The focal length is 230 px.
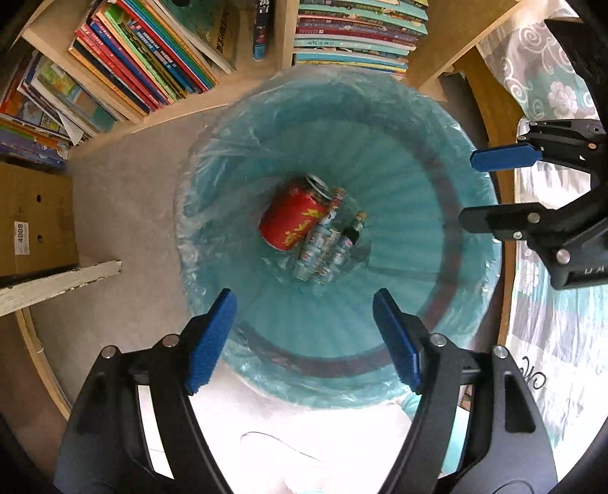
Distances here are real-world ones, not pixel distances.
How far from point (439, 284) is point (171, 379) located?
23.6 cm

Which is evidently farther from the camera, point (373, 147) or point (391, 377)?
point (373, 147)

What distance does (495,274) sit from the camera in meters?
0.151

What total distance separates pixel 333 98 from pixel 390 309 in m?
0.140

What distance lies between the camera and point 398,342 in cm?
7.5

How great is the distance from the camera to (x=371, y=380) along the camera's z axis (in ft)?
0.507

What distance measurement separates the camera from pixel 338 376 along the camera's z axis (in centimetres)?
16.2

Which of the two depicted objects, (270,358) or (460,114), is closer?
(270,358)

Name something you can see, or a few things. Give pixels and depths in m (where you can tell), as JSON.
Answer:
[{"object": "cardboard box", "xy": [34, 224]}, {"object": "round trash bin", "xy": [405, 215], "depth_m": 0.276}, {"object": "red can", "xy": [291, 220]}]

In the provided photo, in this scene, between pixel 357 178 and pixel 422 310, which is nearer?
pixel 422 310

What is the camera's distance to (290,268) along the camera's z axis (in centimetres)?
36.0

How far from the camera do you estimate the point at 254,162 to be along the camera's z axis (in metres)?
0.164

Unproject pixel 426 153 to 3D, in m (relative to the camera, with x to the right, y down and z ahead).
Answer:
(0.113, -0.080, 0.185)

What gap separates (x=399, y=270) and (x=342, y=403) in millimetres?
196

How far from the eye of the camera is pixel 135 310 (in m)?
0.364

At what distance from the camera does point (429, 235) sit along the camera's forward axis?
0.240 meters

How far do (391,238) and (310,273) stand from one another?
0.136 metres

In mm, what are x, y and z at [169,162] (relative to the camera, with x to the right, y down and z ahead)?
(-251, -143, 366)
